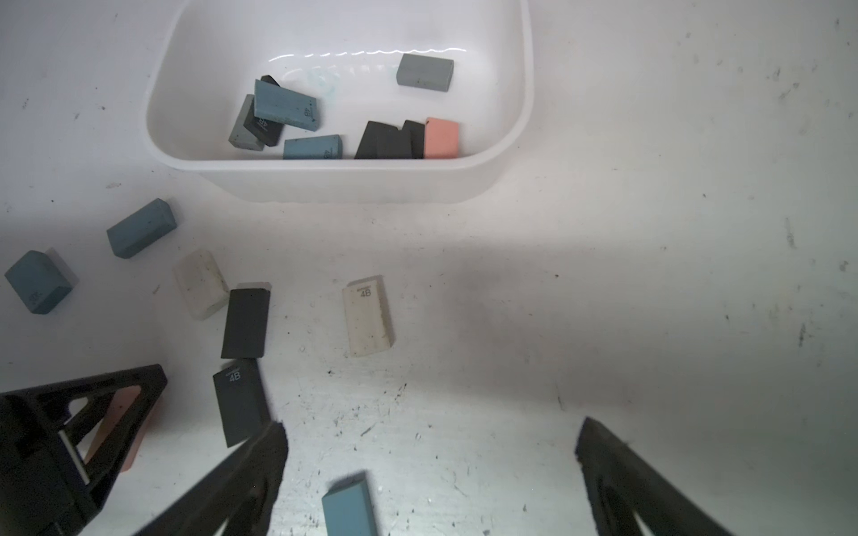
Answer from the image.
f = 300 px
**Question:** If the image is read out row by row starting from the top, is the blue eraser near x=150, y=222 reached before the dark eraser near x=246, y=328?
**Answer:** Yes

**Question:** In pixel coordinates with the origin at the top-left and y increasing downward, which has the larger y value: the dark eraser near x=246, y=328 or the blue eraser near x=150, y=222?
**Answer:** The dark eraser

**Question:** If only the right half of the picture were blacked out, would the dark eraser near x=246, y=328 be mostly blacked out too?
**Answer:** No

